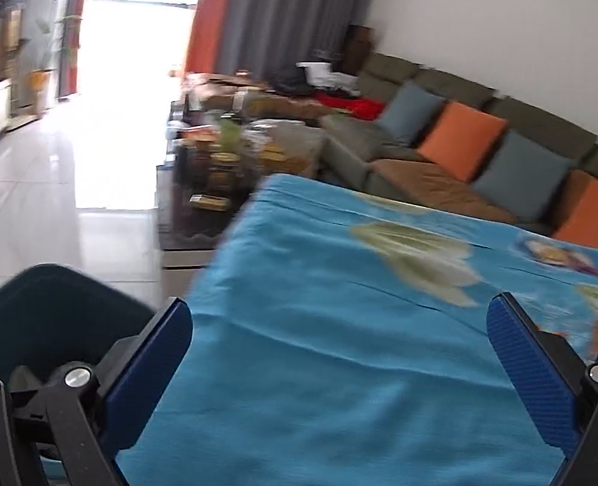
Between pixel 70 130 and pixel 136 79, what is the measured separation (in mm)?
1296

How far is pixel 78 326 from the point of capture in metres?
0.34

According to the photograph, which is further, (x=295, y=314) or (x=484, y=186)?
(x=484, y=186)

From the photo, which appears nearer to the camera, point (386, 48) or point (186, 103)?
point (186, 103)

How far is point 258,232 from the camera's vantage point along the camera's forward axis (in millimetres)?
373

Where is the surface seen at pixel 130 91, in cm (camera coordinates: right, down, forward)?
(-186.8, -155.8, 343.9)

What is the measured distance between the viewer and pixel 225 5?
10.254ft

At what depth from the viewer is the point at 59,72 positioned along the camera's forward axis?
9.095ft

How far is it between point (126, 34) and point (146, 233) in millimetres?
2817

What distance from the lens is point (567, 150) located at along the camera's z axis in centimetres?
147.8

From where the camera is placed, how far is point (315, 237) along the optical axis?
385 millimetres

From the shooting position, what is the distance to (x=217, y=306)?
0.890 ft

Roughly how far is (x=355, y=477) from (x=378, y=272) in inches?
8.47

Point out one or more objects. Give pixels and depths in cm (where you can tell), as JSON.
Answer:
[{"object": "snack packet", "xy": [553, 254], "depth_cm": 45.9}, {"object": "blue tablecloth", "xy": [335, 406], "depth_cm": 21.9}, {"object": "teal bin", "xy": [30, 329]}]

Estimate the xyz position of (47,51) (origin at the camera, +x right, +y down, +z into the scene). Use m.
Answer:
(-2.339, -1.592, 2.396)

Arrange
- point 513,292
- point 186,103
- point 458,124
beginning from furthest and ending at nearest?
1. point 458,124
2. point 186,103
3. point 513,292

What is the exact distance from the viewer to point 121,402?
6.9 cm

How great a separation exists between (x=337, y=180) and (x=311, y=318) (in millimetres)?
2010
